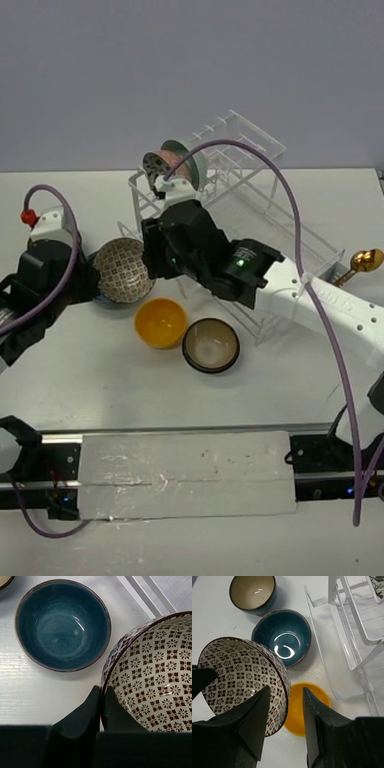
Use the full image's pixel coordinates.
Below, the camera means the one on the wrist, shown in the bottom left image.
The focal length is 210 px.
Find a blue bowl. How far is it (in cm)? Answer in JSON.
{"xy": [63, 624], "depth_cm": 36.2}
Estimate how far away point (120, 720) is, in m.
0.09
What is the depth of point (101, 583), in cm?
40.6
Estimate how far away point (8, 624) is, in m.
0.34
